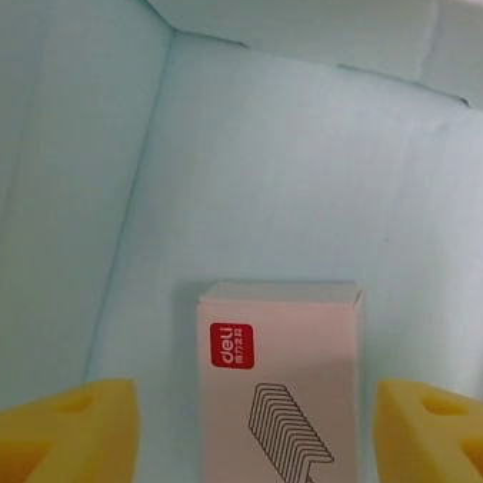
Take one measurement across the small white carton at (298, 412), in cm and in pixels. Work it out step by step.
True span ~ 2.8 cm
Endpoints: (202, 412), (357, 412)
Span in pixels = 357 - 202 = 155 px
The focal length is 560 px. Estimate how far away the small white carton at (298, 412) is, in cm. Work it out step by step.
Distance from the camera = focal length * true span / span in pixels = 560 * 2.8 / 155 = 10.1 cm
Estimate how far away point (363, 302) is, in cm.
11.3
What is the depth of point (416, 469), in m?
0.071
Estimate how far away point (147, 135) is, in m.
0.127
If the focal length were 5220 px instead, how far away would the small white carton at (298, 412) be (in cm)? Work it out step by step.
Distance from the camera = focal length * true span / span in pixels = 5220 * 2.8 / 155 = 94.3 cm
